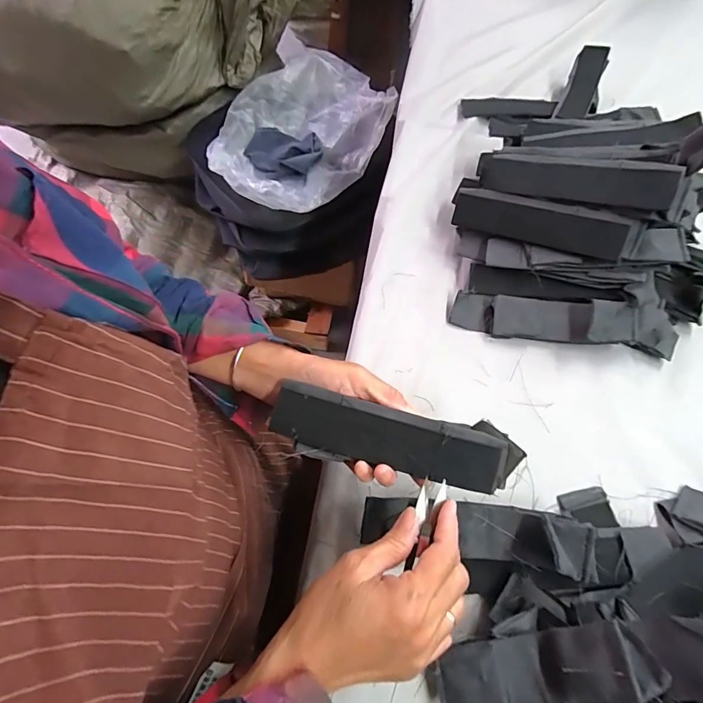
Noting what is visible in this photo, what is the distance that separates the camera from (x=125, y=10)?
2.673 ft

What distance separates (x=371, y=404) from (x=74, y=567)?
0.678 feet

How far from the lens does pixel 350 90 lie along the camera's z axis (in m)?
0.99

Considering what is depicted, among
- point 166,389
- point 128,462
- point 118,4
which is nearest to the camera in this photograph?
point 128,462

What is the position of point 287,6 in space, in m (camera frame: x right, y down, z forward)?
(-0.152, -0.824, 1.002)

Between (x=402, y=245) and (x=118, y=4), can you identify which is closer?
(x=402, y=245)

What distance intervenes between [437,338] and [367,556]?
0.28 metres

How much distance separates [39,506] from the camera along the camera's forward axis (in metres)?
0.18

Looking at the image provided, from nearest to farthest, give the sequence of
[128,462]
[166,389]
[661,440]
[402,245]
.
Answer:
1. [128,462]
2. [166,389]
3. [661,440]
4. [402,245]

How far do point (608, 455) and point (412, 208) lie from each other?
381mm

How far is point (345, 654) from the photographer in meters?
0.24

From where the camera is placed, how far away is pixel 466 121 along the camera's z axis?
2.160 ft

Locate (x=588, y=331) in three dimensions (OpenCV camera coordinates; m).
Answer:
(0.256, -0.022, 0.452)

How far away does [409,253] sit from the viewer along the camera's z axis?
539mm

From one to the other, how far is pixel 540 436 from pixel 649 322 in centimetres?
17.6

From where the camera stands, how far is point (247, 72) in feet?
3.48

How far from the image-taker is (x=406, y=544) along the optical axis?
0.28m

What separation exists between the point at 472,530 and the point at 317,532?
0.14 m

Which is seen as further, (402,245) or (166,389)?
(402,245)

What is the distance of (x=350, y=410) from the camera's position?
0.33 m

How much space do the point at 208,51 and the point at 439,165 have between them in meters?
0.76

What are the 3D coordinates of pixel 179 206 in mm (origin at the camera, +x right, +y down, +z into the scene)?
(-579, -490, 1415)

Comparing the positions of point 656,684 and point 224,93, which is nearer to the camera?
point 656,684
